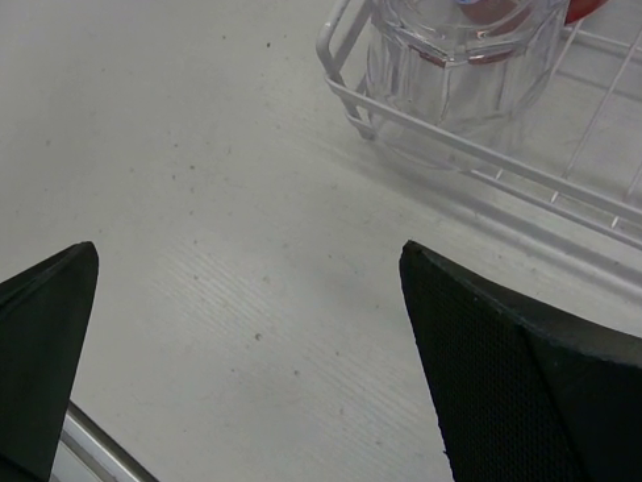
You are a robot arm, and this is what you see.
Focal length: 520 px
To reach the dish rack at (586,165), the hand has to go right.
